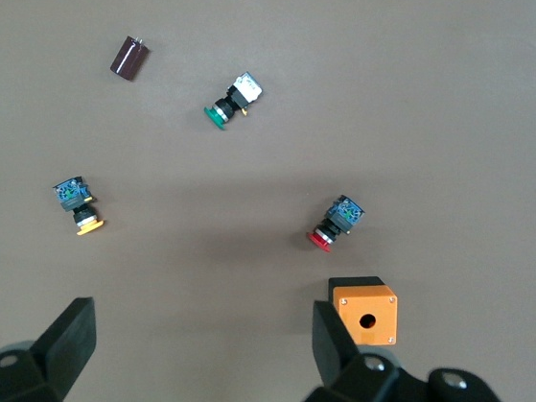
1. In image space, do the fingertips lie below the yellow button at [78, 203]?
Yes.
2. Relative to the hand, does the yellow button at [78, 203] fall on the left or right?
It's left for the yellow button at [78, 203].
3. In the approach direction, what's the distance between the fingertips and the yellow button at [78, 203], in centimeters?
Something like 35 cm.
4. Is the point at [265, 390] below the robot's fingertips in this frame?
Yes.
